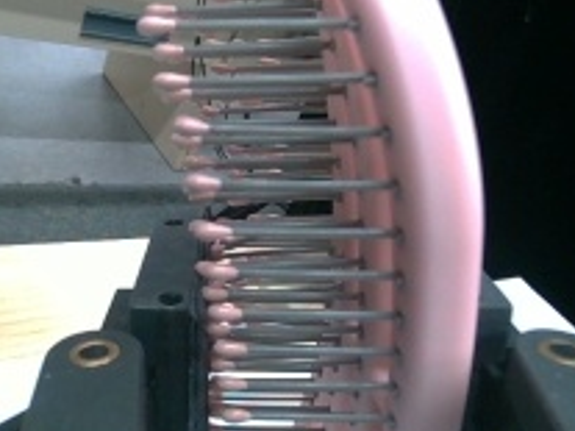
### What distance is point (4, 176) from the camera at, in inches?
53.3 inches.

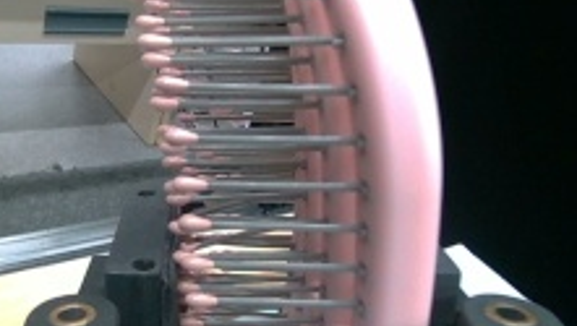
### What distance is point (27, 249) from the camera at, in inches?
45.4 inches.

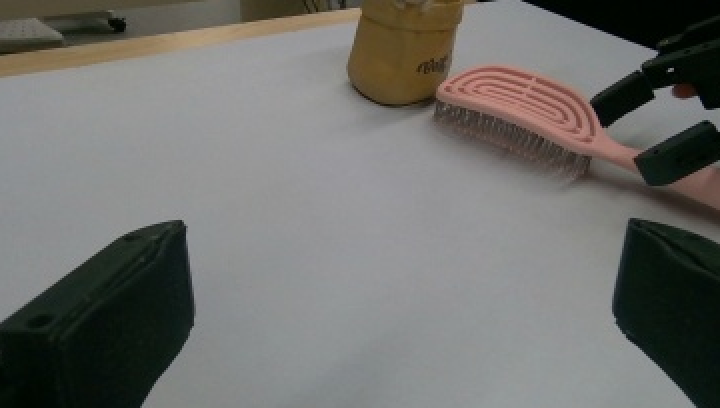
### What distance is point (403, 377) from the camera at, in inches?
6.7 inches.

